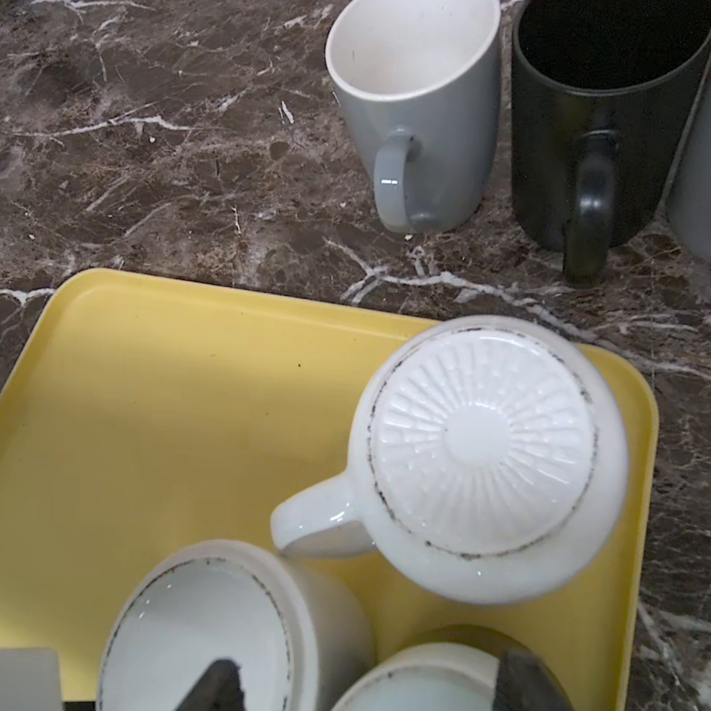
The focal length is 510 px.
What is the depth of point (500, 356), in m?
0.174
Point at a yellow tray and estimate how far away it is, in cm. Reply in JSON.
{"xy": [175, 406], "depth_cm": 31.0}
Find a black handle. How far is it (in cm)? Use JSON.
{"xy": [593, 225], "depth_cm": 21.1}
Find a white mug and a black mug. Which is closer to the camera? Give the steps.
White mug: at (480, 485), depth ≈ 16.1 cm
Black mug: at (618, 21), depth ≈ 24.2 cm
Compare the depths: 16.1 < 24.2
Answer: white mug
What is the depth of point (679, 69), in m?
0.194
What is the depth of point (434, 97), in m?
0.219
